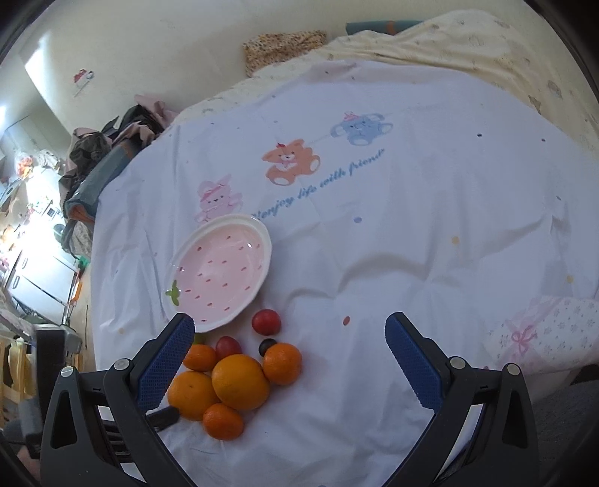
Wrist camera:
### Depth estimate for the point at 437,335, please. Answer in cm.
17.6 cm

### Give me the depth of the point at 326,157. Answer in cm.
39.1 cm

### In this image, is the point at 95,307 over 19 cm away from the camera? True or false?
True

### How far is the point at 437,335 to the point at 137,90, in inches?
72.9 in

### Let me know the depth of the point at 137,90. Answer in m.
1.020 m

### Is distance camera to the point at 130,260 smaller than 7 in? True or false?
False

